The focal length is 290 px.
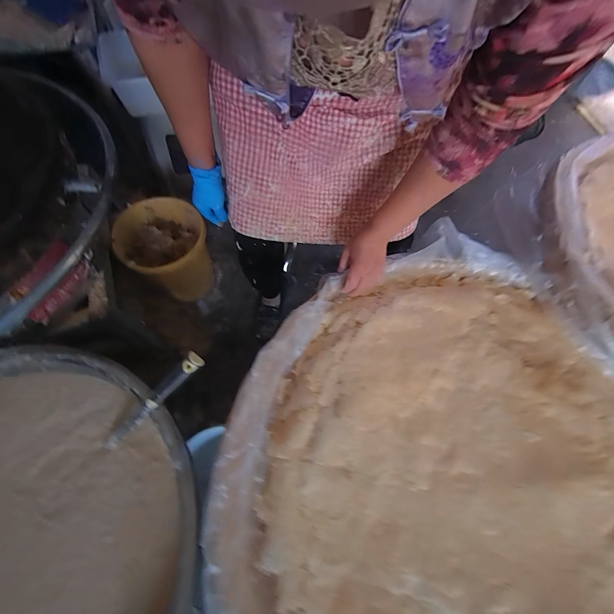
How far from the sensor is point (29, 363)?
503 millimetres

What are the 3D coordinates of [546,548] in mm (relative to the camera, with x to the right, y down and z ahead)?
(340, 342, 409)

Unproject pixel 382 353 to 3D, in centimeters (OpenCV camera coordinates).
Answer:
(13.6, 8.3, 51.6)

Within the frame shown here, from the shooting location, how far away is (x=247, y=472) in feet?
1.36

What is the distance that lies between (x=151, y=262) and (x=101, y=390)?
397mm

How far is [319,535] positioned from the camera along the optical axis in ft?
1.33

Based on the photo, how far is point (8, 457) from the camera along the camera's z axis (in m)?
0.48

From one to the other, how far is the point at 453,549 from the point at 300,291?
2.536ft

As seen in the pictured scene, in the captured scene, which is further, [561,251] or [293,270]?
[293,270]

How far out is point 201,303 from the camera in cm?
99.5

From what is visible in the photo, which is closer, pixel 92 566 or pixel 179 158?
pixel 92 566

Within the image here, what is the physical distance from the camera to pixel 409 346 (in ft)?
1.75

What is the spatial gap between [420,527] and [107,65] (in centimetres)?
126.2

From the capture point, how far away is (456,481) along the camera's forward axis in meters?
0.45

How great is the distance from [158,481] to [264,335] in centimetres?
50.3

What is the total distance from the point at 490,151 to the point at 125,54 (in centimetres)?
101.0

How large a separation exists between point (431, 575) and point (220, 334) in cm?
77.3

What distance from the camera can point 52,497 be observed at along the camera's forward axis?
46.6cm

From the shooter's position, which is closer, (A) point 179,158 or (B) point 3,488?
(B) point 3,488

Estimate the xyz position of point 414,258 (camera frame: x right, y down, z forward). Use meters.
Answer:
(0.210, -0.095, 0.565)

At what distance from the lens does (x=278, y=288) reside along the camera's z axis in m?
0.94

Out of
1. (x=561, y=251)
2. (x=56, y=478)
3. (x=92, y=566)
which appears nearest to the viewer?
(x=92, y=566)

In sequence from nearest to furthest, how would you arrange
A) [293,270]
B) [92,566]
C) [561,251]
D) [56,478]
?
[92,566]
[56,478]
[561,251]
[293,270]
